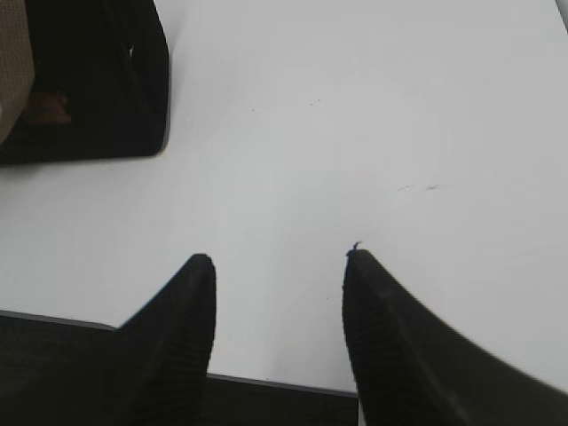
> What's the spatial distance between pixel (201,159) and pixel (335,134)? Answer in m. No need to be exact. Leave out the unit.
0.13
> How far is it from pixel (48,352) over to pixel (122,210)? Answer in m. No need to be exact. Leave out the unit.
0.12
> From this vantage point, how far off is pixel (178,98)? Answer in m. No need to be exact. Leave out the unit.
0.46
> Say which is nearer to the lens: pixel (335,134) or pixel (48,352).
pixel (48,352)
> How far into the scene is pixel (122,210), counting from the camera? Answer in m. No need to be exact. Leave out the unit.
0.39
> From this vantage point, how far off is pixel (108,201)? Answer in m. No need to be exact. Leave out the unit.
0.39
> Please tell me the depth of pixel (209,90) as seen from the camera. Answer in m. No need to be exact. Leave out the unit.
0.46
